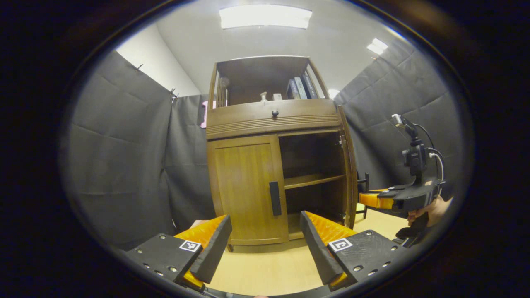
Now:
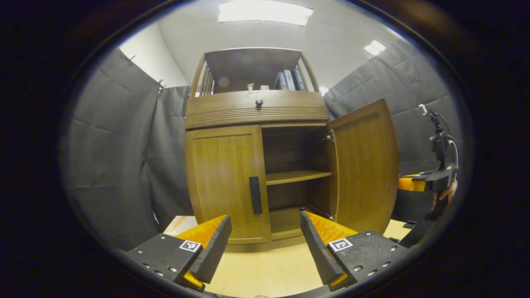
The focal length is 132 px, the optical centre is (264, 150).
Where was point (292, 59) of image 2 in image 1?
[301, 66]
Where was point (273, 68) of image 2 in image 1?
[283, 75]
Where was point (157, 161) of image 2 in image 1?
[175, 168]
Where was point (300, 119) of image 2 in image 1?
[314, 127]
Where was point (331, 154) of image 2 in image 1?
[343, 158]
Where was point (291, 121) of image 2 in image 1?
[305, 129]
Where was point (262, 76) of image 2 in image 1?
[273, 83]
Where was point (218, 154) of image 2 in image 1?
[239, 162]
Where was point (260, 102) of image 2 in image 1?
[275, 113]
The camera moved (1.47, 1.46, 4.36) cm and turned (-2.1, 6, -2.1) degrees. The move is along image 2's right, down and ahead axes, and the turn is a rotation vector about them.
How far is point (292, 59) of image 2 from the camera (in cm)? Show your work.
Match in image 1: (301, 66)
Lens distortion: too large to triangulate
Estimated depth ≈ 71.0 cm
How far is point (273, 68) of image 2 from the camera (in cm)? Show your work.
Match in image 1: (283, 75)
Lens distortion: too large to triangulate
Estimated depth ≈ 80.9 cm
